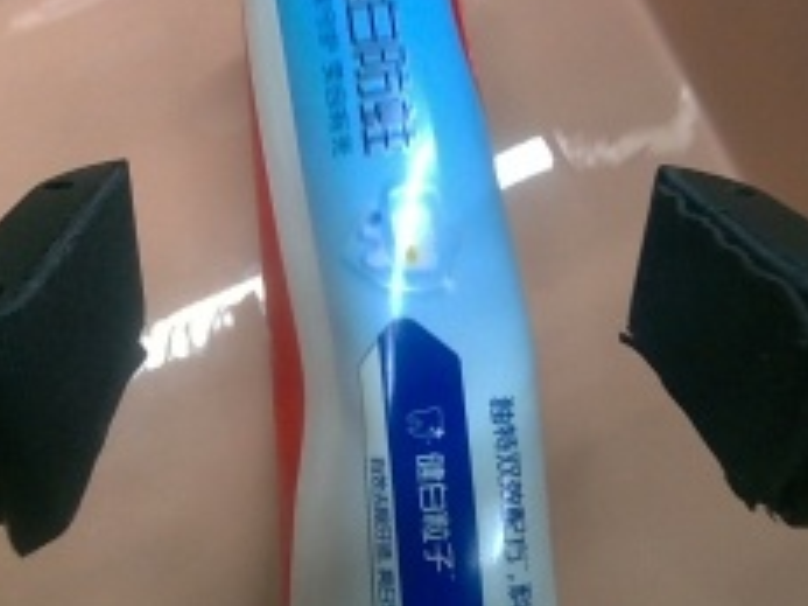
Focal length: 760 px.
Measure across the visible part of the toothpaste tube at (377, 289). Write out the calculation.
Actual size ≈ 3.8 cm
Endpoints: (268, 296), (519, 281)
Size in the image = √((519 - 268)² + (296 - 281)²) = 251 px
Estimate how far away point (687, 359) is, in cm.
10.0
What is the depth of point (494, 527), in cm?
10.0
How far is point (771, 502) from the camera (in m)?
0.085
